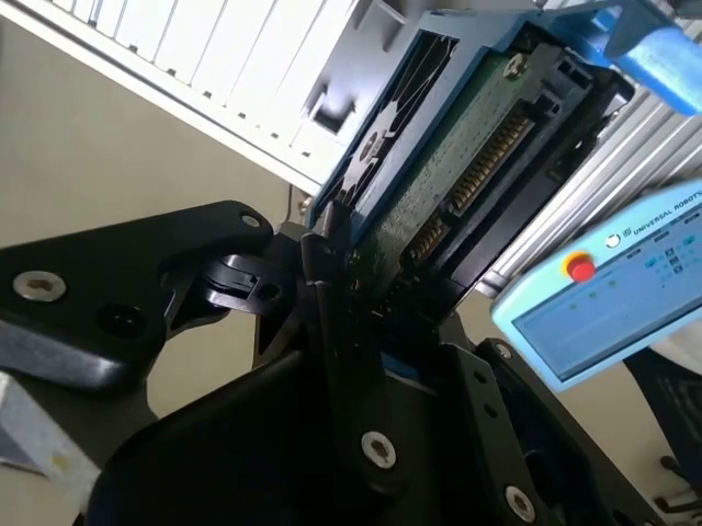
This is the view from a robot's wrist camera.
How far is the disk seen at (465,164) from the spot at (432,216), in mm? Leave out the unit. 15
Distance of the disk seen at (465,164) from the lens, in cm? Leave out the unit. 10.5
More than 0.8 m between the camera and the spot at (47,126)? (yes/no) yes
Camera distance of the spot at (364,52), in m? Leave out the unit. 0.427
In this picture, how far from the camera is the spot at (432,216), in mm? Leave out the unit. 110
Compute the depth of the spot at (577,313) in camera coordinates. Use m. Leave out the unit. 0.567
